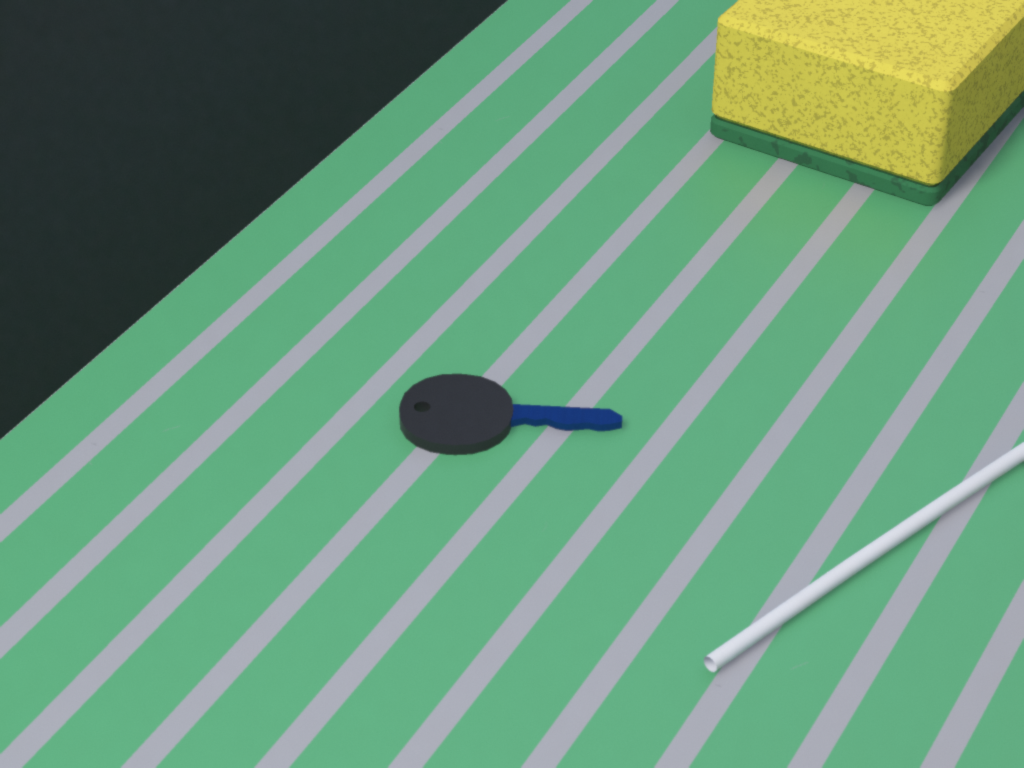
[INFO] the spot at pixel (507, 224) ↔ the key at pixel (482, 415) distance (m): 0.09
[INFO] the spot at pixel (882, 88) ↔ the spot at pixel (989, 681) distance (m): 0.19
[INFO] the spot at pixel (781, 606) ↔ the spot at pixel (798, 90) distance (m): 0.18
[INFO] the spot at pixel (481, 413) ↔ the spot at pixel (510, 92) distance (m): 0.15
